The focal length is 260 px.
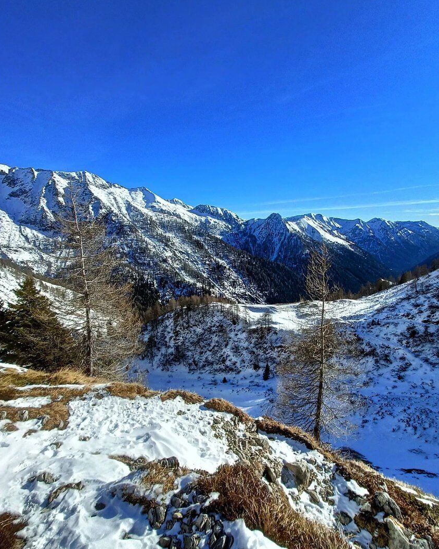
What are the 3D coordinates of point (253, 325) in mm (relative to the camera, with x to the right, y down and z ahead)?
(7919, 12161, 59838)

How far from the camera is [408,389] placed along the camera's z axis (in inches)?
1036

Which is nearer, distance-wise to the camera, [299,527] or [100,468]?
[299,527]

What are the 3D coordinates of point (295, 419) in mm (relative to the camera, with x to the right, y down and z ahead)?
(4951, 9490, 16234)

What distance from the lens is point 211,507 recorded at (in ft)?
14.8

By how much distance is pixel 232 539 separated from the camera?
12.8 feet

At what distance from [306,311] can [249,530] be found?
46.4ft

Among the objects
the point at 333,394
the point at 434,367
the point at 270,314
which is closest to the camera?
the point at 333,394

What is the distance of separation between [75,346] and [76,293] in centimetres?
368

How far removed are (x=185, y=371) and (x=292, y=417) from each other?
41080mm

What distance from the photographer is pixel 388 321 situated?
40734 millimetres

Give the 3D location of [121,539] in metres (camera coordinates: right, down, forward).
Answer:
(-1.50, 4.09, 3.88)

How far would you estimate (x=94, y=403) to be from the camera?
9783mm

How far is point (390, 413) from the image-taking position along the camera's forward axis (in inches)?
912

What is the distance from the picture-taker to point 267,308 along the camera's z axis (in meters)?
76.1

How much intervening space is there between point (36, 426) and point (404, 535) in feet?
31.5

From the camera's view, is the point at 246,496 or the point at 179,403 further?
the point at 179,403

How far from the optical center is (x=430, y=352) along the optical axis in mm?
30578

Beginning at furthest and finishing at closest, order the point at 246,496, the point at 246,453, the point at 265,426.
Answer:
1. the point at 265,426
2. the point at 246,453
3. the point at 246,496

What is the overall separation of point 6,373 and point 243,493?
39.8 feet

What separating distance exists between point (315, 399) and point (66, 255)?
58.3ft

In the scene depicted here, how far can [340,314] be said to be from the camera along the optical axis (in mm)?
49812
